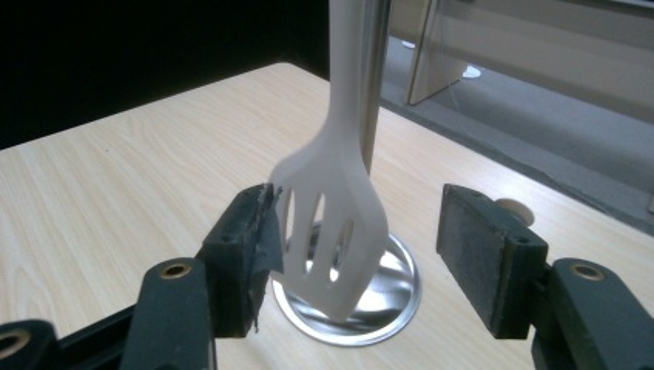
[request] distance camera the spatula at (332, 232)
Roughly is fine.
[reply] 18 cm
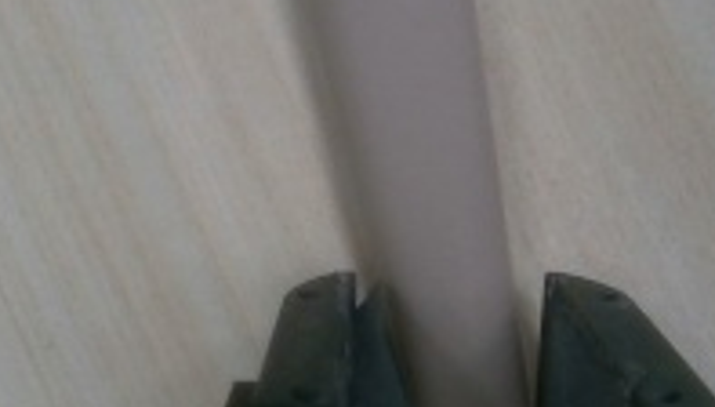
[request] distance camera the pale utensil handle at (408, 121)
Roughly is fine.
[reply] 11 cm
